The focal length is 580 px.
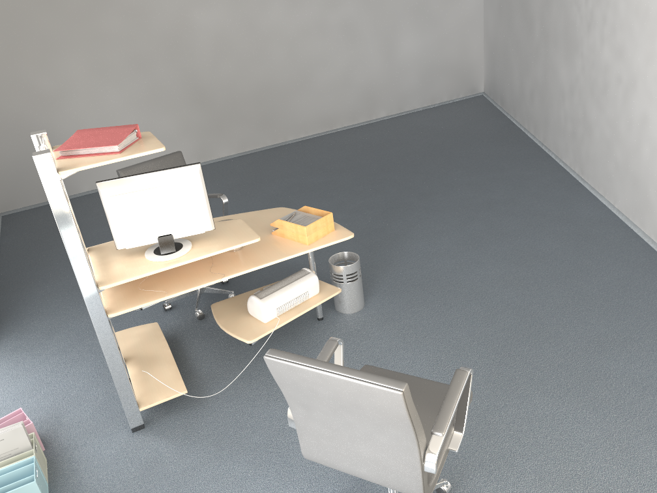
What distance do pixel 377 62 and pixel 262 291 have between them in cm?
552

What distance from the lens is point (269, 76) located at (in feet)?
24.5

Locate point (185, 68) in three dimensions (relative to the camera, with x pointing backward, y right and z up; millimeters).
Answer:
(-6975, -1725, 2150)

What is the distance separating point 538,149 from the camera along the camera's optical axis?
6.45 m

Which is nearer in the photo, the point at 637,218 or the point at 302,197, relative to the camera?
the point at 637,218

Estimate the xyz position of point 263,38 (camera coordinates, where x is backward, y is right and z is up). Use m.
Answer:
(-7.27, -0.82, 2.61)

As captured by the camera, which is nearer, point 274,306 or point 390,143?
point 274,306

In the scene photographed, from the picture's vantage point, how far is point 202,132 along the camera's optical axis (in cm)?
734

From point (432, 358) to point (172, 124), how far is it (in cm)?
502

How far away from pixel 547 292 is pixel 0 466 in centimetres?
331

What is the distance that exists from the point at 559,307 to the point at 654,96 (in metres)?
1.68

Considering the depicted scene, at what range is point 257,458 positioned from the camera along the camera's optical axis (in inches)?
113

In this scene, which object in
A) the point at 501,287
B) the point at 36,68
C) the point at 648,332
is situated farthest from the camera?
the point at 36,68

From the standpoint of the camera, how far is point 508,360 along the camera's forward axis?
10.8 feet

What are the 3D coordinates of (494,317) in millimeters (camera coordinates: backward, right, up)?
(-3679, 1057, -455)

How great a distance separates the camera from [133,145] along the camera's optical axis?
277cm

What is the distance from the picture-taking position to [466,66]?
8.77m

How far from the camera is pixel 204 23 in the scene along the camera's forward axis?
6.90 metres

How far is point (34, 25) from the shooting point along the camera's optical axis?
242 inches

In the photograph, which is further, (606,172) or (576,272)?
(606,172)

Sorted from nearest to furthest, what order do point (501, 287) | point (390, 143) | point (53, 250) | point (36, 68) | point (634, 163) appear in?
point (501, 287)
point (634, 163)
point (53, 250)
point (36, 68)
point (390, 143)

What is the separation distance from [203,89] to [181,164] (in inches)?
129

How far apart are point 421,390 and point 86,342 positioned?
104 inches
